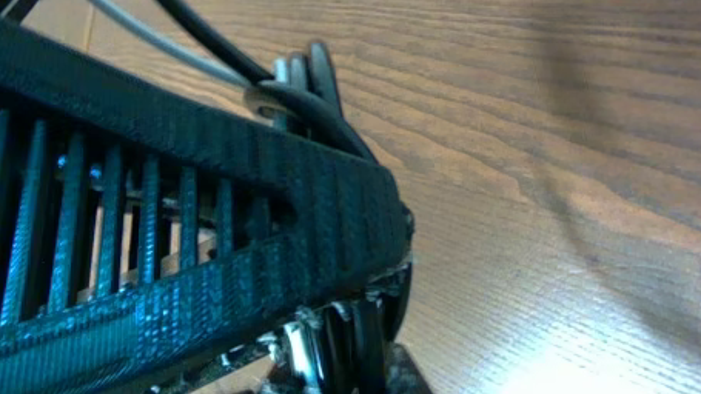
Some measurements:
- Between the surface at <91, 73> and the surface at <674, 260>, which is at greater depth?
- It would be the surface at <674, 260>.
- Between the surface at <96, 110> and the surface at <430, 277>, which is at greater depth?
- It would be the surface at <430, 277>.
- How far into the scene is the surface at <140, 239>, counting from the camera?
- Close to 0.061 metres.
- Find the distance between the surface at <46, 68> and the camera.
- That's 0.062 metres.
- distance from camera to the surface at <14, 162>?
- Its depth is about 0.062 metres.
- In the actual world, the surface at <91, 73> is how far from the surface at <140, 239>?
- They're about 0.023 metres apart.
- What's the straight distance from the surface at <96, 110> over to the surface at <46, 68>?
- Just about 0.008 metres.
